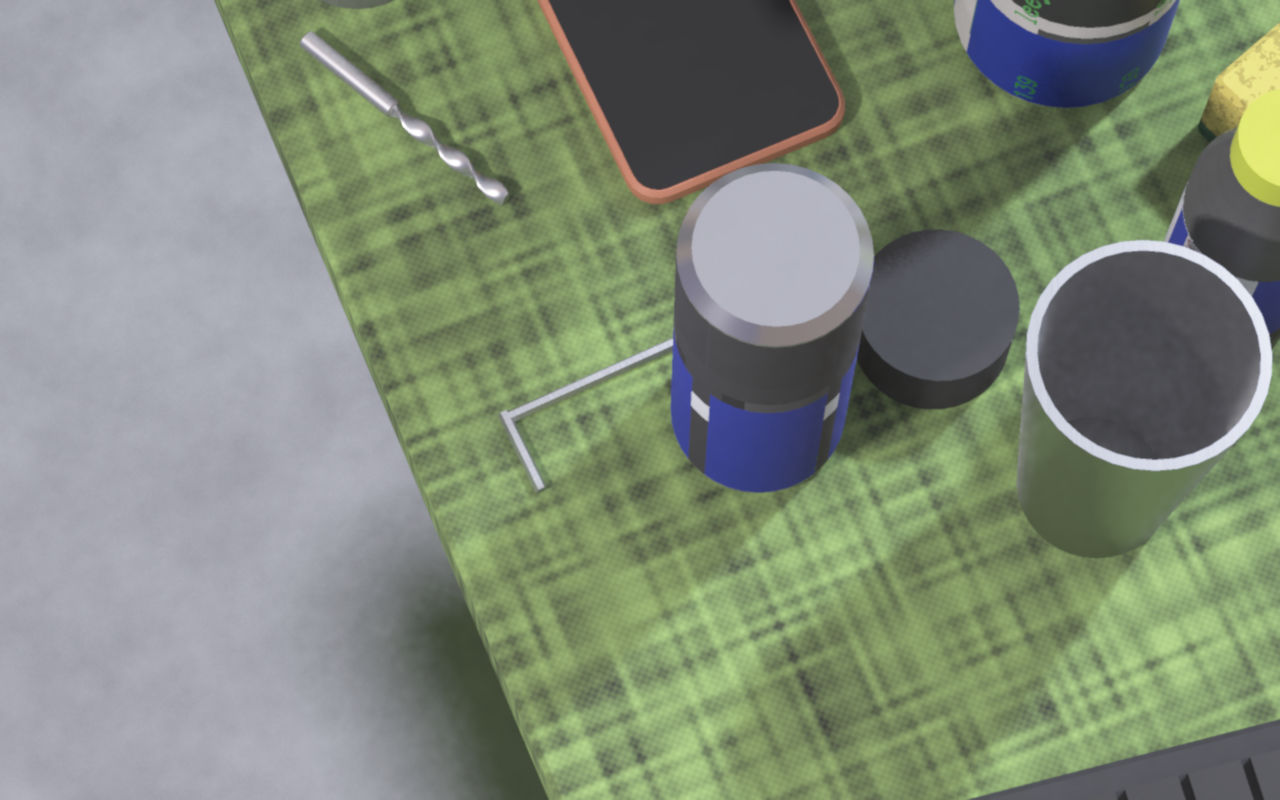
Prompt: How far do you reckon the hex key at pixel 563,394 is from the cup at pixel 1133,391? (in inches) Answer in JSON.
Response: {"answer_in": 6.8}

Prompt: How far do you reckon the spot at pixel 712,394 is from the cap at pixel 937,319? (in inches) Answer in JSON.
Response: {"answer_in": 3.8}

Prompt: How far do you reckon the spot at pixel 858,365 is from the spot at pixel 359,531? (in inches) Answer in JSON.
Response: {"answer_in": 27.7}

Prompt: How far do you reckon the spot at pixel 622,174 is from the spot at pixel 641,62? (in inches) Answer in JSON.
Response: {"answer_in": 1.5}

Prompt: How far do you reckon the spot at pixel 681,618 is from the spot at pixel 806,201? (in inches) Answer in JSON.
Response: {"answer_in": 6.2}

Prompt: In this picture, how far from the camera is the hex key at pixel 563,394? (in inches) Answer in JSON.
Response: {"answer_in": 39.3}

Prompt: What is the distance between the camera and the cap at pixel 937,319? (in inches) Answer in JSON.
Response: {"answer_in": 38.7}

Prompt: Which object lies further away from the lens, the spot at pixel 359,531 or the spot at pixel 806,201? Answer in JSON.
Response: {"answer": "spot at pixel 359,531"}

